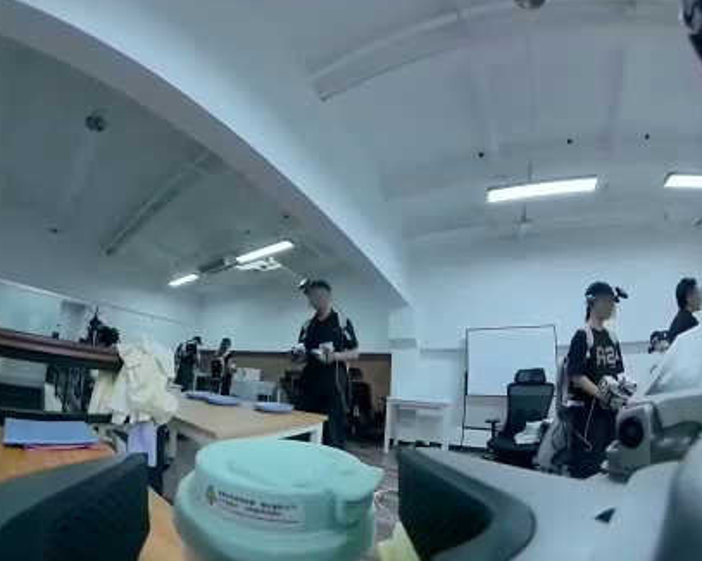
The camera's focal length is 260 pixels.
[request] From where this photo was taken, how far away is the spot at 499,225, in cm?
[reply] 384.4 cm
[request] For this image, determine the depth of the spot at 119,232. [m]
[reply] 3.639 m
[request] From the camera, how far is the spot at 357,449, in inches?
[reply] 124.3 in
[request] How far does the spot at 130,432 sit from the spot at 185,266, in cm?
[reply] 546.2 cm
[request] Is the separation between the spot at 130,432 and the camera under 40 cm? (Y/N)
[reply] N
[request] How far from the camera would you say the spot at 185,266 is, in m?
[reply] 5.074 m
